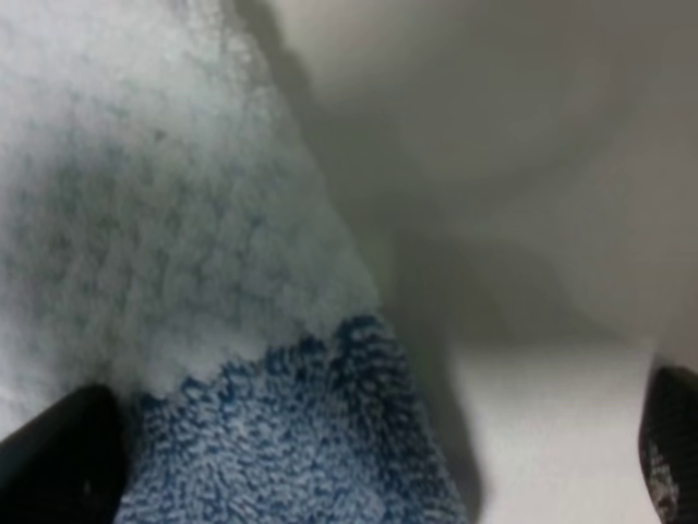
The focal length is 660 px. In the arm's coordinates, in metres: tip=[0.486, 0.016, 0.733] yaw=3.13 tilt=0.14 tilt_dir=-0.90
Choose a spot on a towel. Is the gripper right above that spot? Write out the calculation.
Towel: pixel (182, 272)
Going straight down, the gripper lands at: (372, 427)
Error right in the image ≈ -0.031 m
Error up in the image ≈ 0.032 m
Image right, in the arm's axes = (cos(yaw), sin(yaw)) = (cos(3.13), sin(3.13)) = (-1.000, 0.012)
Image up, in the arm's axes = (-sin(yaw), cos(yaw)) = (-0.012, -1.000)
Move = error right · image right + error up · image up = -0.031 · (-1.000, 0.012) + 0.032 · (-0.012, -1.000) = (0.031, -0.032) m
Target = tip + move = (0.486, 0.016) + (0.031, -0.032) = (0.517, -0.016) m
Length of the move = √(0.031² + (-0.032)²) = 0.045 m
Lined up (within 0.02 m)? 0.045 ≥ 0.02, so no
